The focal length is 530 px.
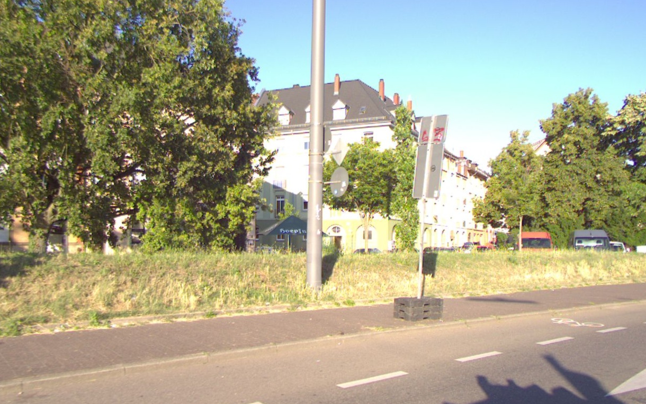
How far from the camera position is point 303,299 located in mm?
10280

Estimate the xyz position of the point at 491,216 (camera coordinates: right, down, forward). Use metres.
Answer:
(17.10, 1.50, 56.24)

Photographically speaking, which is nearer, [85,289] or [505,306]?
[85,289]

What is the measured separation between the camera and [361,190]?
1298 inches

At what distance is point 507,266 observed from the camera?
17.0m

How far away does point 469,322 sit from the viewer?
922 cm

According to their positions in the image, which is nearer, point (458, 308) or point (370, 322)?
point (370, 322)

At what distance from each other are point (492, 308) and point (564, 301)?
9.19 feet

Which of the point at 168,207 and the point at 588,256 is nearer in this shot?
the point at 168,207

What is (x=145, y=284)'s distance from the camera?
9135 millimetres

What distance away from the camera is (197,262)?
10.6m

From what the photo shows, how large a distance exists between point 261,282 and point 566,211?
44.4 metres

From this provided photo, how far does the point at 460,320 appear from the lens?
912 centimetres

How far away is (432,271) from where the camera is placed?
47.1 feet

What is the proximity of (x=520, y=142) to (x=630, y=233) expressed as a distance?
1307cm

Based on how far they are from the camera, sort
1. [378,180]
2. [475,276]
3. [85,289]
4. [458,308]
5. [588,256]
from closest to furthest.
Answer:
[85,289] → [458,308] → [475,276] → [588,256] → [378,180]

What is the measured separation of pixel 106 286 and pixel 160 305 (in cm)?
97

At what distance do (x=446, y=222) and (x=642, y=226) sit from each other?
28.8m

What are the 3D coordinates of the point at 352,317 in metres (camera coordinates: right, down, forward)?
(0.49, 1.86, 8.80)

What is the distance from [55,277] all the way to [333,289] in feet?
18.1

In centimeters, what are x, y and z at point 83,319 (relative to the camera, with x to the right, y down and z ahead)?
(-350, 165, 731)

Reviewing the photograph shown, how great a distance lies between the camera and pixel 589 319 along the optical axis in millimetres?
10295

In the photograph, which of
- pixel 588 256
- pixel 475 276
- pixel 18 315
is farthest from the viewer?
pixel 588 256
